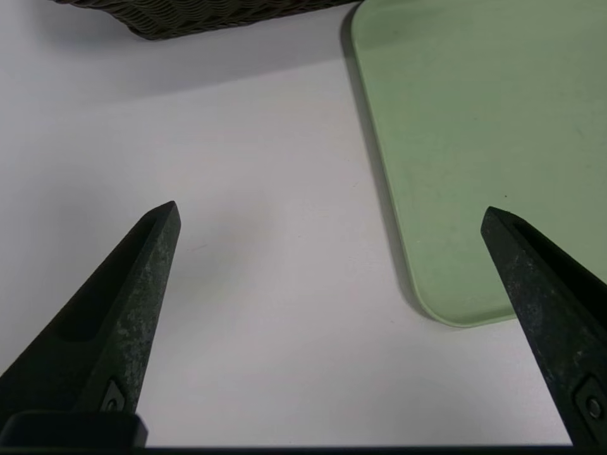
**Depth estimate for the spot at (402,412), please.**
Roughly 0.284 m from the viewpoint.

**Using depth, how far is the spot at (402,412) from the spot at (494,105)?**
Around 0.243 m.

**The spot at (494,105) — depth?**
It's 0.322 m away.

